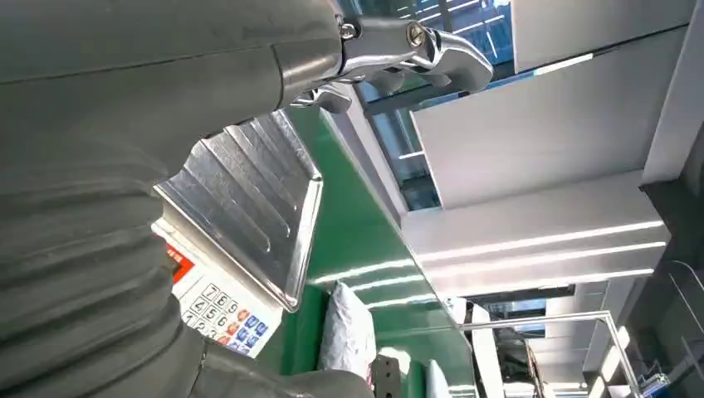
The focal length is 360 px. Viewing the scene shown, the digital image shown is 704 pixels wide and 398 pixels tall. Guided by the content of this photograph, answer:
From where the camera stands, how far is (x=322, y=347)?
48.6cm

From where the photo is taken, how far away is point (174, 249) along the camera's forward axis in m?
0.282
